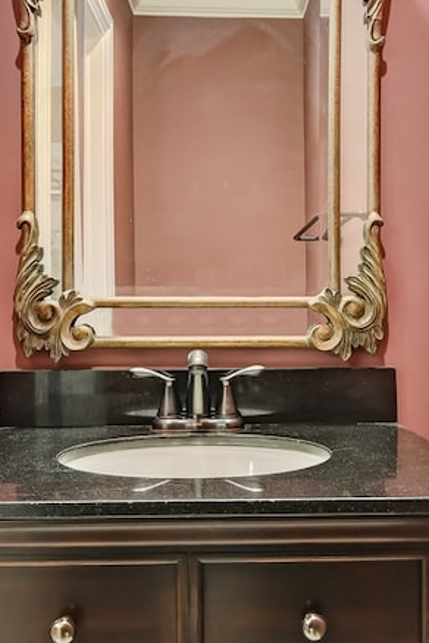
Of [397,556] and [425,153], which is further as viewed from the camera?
[425,153]

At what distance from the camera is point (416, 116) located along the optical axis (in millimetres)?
1425

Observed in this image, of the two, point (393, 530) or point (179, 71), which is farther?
point (179, 71)

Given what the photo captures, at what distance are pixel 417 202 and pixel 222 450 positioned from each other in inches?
23.0

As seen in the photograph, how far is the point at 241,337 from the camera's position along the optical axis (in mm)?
1385

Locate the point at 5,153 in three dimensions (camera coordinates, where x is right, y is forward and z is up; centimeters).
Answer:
(-37, 141, 29)

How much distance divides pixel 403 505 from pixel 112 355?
2.44 feet

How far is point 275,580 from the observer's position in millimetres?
787

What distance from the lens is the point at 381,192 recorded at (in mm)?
1416

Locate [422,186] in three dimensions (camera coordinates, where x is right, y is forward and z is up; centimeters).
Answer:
(37, 142, 24)

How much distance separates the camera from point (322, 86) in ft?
4.65

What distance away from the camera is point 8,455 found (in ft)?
3.47

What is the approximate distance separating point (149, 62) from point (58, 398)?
604 millimetres

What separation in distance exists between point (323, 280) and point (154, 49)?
1.63 feet

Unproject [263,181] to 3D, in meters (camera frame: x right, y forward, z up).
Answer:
(0.09, 1.40, 0.24)

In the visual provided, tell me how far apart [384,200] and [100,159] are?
508 millimetres

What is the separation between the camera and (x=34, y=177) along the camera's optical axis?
1391mm

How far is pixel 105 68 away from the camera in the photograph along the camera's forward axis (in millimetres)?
1421

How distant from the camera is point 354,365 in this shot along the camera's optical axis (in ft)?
4.58

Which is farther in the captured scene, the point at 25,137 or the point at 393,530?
the point at 25,137

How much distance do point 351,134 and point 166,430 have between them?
2.02ft
